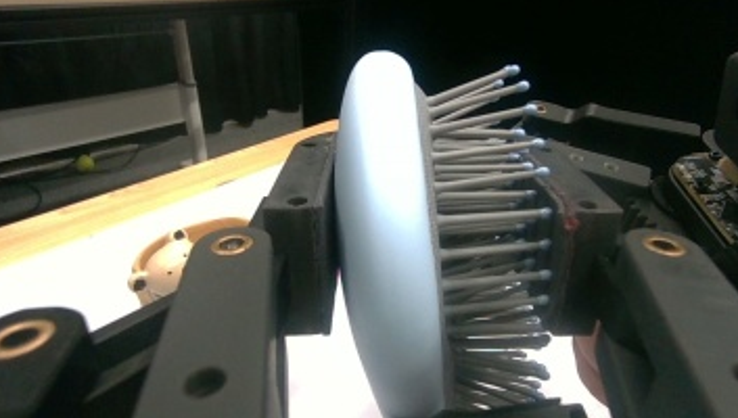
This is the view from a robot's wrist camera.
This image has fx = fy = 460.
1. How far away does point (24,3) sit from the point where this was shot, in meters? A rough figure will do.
0.95m
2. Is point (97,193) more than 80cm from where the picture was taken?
Yes
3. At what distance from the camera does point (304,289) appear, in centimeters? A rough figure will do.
9cm
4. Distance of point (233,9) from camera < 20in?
No
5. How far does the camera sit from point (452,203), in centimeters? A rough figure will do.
10cm
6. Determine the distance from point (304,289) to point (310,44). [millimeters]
1510mm
